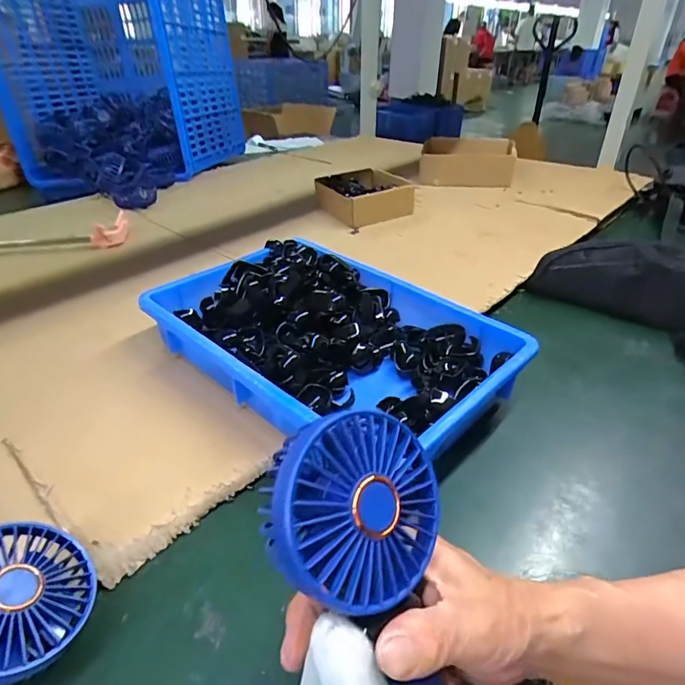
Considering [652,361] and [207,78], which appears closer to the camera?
[652,361]

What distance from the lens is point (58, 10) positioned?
4.355ft

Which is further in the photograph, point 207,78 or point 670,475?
point 207,78

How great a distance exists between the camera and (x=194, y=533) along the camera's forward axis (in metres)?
0.37

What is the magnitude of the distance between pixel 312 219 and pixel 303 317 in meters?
0.43

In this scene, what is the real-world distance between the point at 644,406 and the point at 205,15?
1391 millimetres

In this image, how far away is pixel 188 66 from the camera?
3.801 feet

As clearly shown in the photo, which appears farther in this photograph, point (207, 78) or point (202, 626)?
point (207, 78)

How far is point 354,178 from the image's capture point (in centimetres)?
94.2

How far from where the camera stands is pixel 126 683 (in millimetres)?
287

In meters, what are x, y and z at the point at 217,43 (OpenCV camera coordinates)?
(-0.351, -0.841, 1.316)

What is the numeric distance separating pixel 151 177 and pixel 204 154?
0.604 feet

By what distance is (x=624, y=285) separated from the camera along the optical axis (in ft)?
2.09

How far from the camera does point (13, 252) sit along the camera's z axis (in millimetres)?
768

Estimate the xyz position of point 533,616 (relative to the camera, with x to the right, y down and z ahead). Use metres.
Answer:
(0.098, 0.140, 0.240)

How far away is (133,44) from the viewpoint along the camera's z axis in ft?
4.65

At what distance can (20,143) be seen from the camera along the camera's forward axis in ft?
3.88

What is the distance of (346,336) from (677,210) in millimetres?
798

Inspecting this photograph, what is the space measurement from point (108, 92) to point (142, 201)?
2.160 feet

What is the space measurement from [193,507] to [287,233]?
563mm

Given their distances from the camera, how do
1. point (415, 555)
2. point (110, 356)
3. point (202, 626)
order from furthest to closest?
point (110, 356) → point (202, 626) → point (415, 555)

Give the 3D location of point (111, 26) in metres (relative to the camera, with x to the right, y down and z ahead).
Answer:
(-0.683, -0.934, 1.381)

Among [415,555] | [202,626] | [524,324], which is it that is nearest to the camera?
[415,555]
